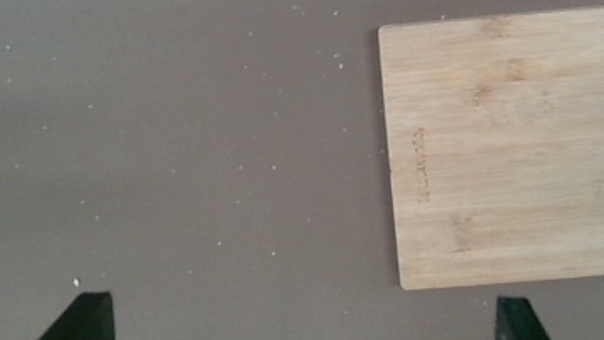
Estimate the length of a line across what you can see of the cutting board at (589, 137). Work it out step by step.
True span ≈ 23.7 cm
Endpoints: (579, 9), (601, 275)
Apparent span = √((601 - 579)² + (275 - 9)²) = 267 px
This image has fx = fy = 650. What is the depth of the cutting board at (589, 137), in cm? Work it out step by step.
Depth = focal length · true span / apparent span = 650 · 23.7 / 267 = 57.7 cm
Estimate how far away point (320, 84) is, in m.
0.555
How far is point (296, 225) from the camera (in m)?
0.583
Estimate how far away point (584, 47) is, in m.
0.528
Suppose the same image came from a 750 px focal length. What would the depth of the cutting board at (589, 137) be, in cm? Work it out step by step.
Depth = focal length · true span / apparent span = 750 · 23.7 / 267 = 66.6 cm
